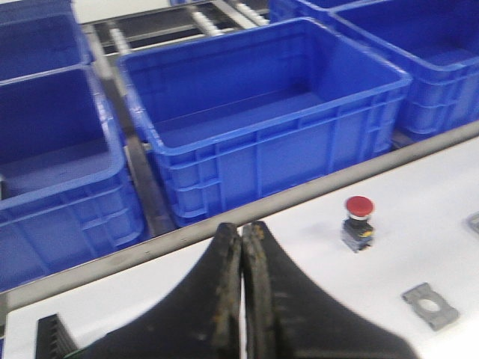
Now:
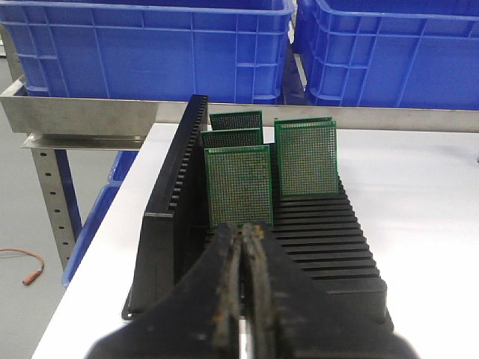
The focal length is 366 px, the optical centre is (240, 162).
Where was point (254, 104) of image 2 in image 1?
[119, 250]
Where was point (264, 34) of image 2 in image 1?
[101, 195]
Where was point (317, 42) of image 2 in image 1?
[162, 170]
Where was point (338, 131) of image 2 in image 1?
hidden
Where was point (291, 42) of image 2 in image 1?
hidden
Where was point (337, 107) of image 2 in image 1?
[205, 220]
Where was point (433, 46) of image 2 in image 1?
[272, 144]
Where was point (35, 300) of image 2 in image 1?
out of view
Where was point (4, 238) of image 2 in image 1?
out of view
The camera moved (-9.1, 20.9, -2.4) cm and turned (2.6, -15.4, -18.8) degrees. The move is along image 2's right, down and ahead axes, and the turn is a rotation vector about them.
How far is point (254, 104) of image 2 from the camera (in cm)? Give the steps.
Match in image 1: (119, 250)
Lens distortion: small
Corrected for the turn = (119, 250) rotated by (-2.6, 15.4, 18.8) degrees = (196, 236)
Parallax in y = 236 − 104 = 132 px
Pixels from centre = 236 − 162 = 74 px
Depth = (focal length × move down − pixels from centre × move ahead) / parallax = (366 × 20.9 − 74 × (-2.4)) / 132 = (7649.4 − (-177.6)) / 132 = 7827 / 132 = 59.3 cm
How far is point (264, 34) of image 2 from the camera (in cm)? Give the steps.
Match in image 1: (101, 195)
Lens distortion: small
Corrected for the turn = (101, 195) rotated by (-2.6, 15.4, 18.8) degrees = (198, 181)
Parallax in y = 181 − 34 = 147 px
Pixels from centre = 181 − 162 = 19 px
Depth = (focal length × move down − pixels from centre × move ahead) / parallax = (366 × 20.9 − 19 × (-2.4)) / 147 = (7649.4 − (-45.6)) / 147 = 7695 / 147 = 52.3 cm
